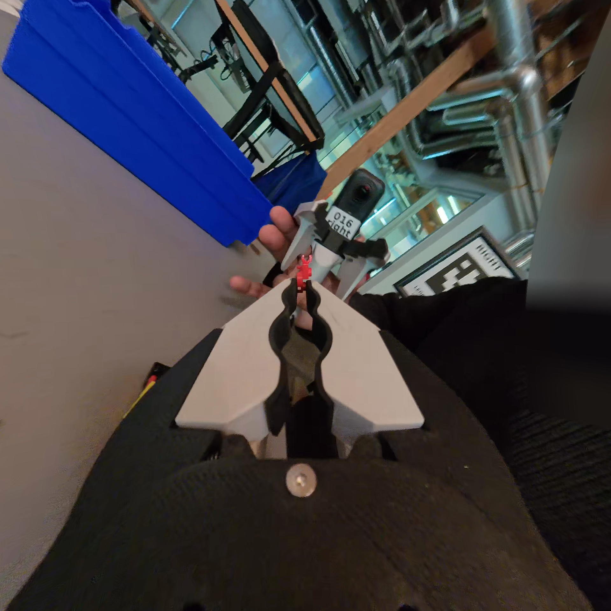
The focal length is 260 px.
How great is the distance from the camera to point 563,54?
2.282m

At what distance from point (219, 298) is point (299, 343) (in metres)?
0.151

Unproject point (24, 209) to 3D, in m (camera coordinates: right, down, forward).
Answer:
(-0.185, -0.064, 0.169)

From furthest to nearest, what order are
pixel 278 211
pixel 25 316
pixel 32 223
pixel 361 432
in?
pixel 278 211 > pixel 32 223 > pixel 25 316 > pixel 361 432

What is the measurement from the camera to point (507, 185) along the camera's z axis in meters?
2.692

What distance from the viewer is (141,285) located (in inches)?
8.34

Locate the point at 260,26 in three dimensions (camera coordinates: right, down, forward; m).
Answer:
(-0.213, -1.319, 1.214)

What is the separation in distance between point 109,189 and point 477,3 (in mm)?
3412

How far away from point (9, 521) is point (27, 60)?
1.189ft

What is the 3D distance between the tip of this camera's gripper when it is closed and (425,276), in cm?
77.6

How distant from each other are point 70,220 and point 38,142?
9.3 centimetres

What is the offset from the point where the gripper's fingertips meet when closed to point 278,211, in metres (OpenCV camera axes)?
(-0.025, -0.073, 0.084)

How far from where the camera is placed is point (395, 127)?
2468 mm

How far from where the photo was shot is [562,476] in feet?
0.531

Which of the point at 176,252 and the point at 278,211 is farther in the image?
the point at 176,252

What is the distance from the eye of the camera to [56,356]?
0.132 meters

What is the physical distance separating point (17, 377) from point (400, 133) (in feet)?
15.199

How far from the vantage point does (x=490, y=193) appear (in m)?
2.810

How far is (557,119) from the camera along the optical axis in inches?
76.54

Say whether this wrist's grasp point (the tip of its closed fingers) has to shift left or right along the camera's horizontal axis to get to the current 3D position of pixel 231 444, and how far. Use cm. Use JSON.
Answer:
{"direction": "left", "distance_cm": 1.7}

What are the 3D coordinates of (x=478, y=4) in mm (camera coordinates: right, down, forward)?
(1418, -2466, 2101)

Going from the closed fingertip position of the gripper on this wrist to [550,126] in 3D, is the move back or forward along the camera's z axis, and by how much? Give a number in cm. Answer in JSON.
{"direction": "forward", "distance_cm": 181.6}

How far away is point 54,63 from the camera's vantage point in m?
0.237

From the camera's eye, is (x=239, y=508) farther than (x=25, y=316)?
No

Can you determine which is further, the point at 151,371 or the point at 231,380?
the point at 151,371

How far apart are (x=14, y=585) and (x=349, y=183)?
0.341 meters

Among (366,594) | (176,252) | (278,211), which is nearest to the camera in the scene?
(366,594)
